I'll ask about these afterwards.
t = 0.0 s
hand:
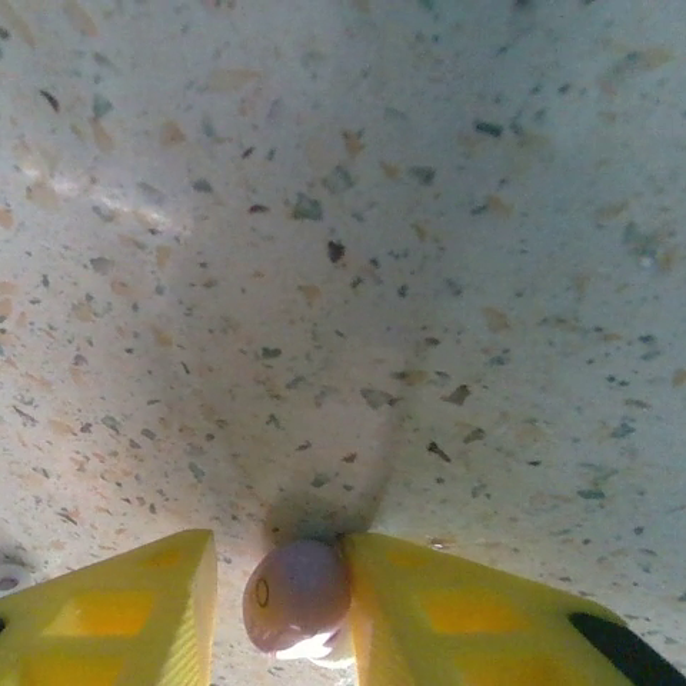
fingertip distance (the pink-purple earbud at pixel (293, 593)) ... 1.0 centimetres.
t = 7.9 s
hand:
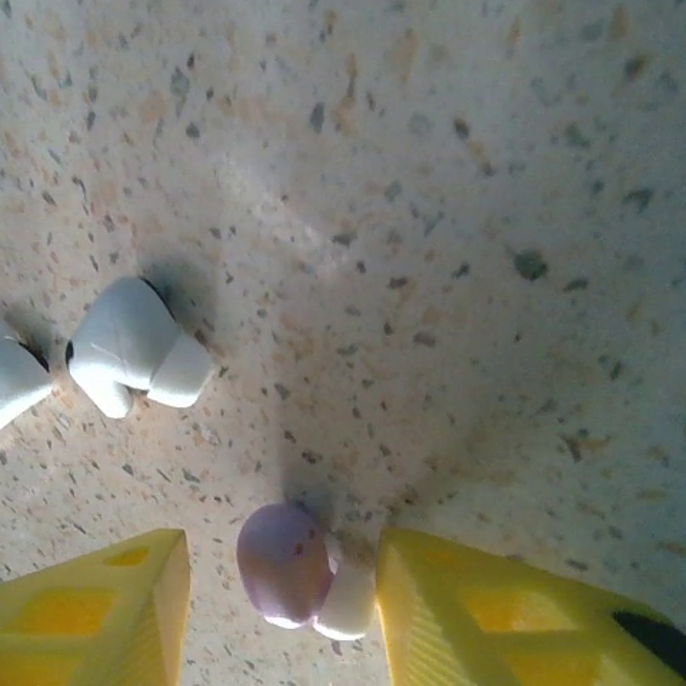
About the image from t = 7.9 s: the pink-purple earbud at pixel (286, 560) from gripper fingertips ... 0.3 centimetres.
